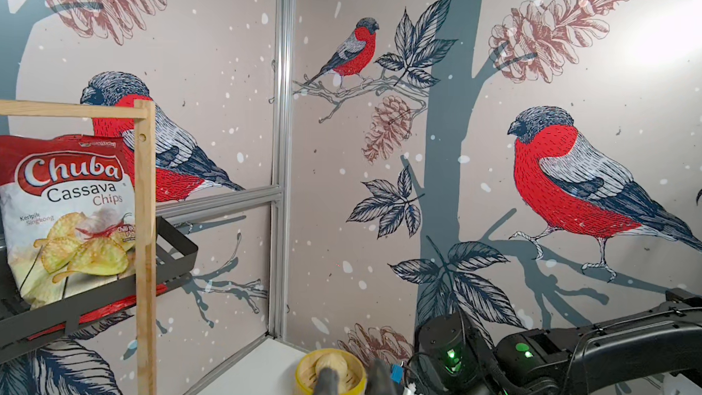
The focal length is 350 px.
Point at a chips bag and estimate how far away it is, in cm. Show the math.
Pixel: (63, 181)
Edge pixels: (53, 139), (86, 290)
Size in the image = √((86 - 53)² + (290 - 139)²) = 155 px
Actual size ≈ 22.0 cm
Depth = focal length × actual size / size in the image = 350 × 22.0 / 155 = 49.7 cm
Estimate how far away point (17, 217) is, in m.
0.46
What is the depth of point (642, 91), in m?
0.64
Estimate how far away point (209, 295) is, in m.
0.90
